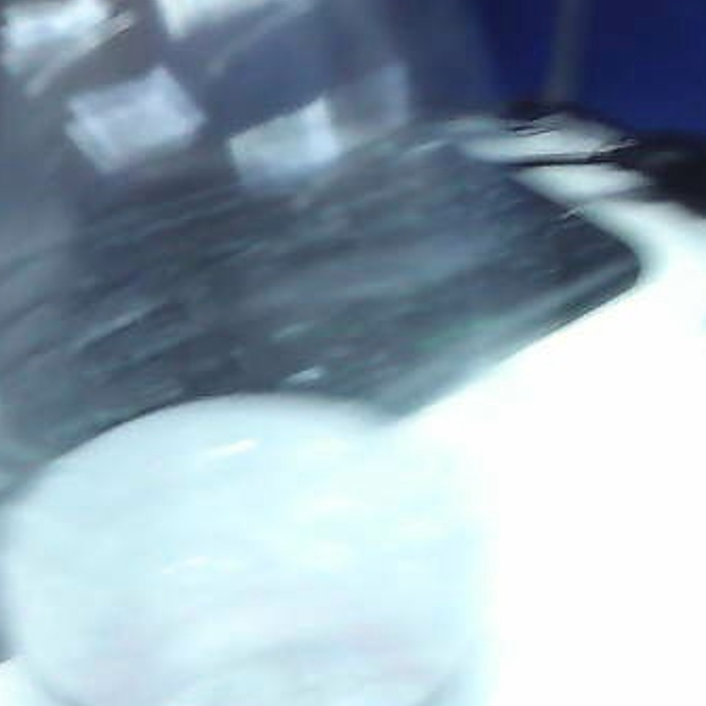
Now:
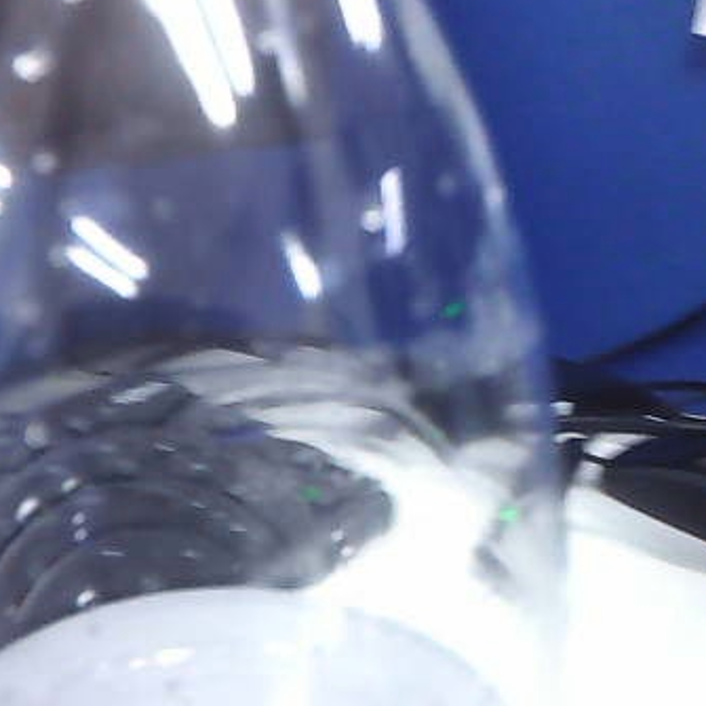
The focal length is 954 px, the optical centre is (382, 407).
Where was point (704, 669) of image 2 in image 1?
out of view
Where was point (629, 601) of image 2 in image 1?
out of view
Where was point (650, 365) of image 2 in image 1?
out of view
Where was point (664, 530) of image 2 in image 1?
out of view
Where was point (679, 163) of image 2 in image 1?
out of view
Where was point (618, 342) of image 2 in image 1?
out of view
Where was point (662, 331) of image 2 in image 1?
out of view
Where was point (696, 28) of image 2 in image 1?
out of view
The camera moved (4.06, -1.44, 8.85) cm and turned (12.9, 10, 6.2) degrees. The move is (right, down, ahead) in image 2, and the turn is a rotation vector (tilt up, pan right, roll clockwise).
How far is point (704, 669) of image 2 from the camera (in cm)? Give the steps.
Match in image 1: out of view, so can't triangulate
Depth by eye ≈ 30.5 cm
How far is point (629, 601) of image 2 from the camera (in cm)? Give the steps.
Match in image 1: out of view, so can't triangulate
Depth by eye ≈ 33.7 cm
